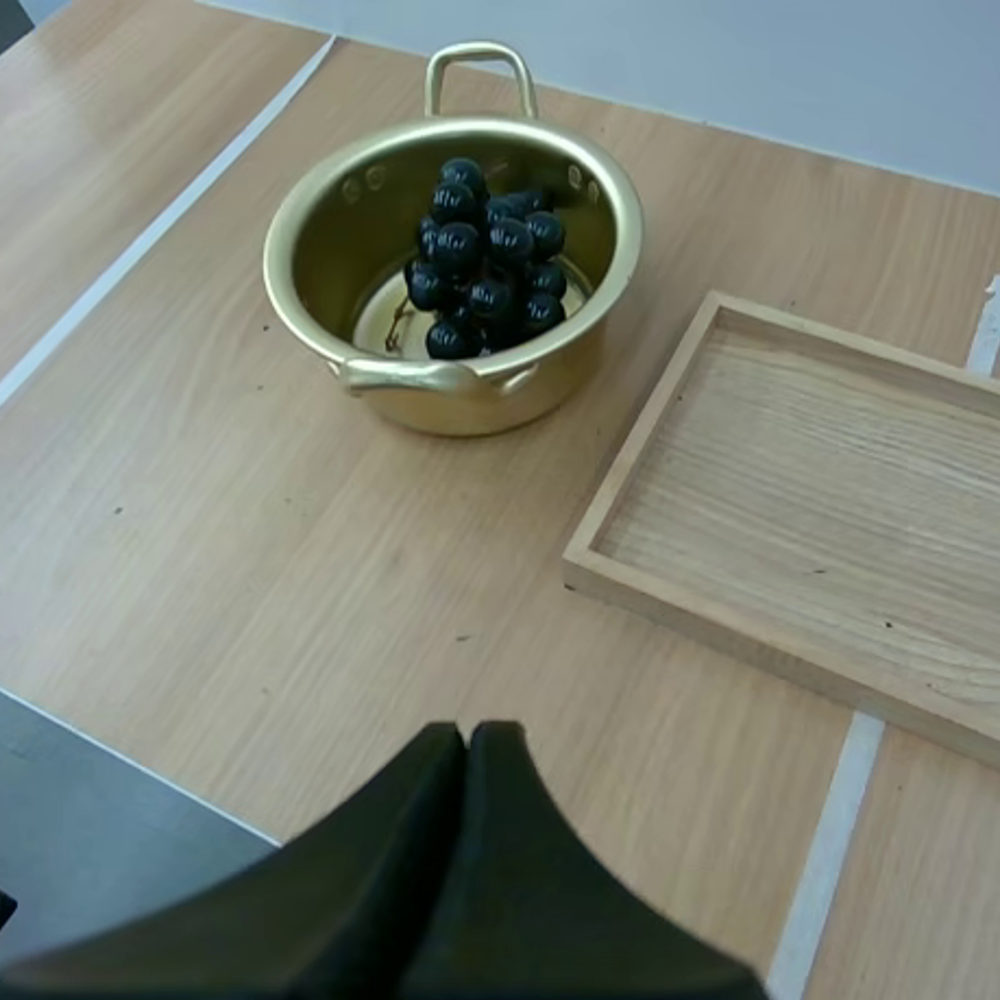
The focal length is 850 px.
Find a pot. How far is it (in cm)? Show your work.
Location: (338, 245)
Endpoints: (355, 141), (581, 381)
Span in pixels = √((581 - 355)² + (381 - 141)²) = 330 px
Actual span ≈ 16.0 cm
Distance = focal length · actual span / span in pixels = 850 · 16.0 / 330 = 41.2 cm
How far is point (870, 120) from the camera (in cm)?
45.7
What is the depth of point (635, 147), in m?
0.497
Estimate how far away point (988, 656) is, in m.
0.326
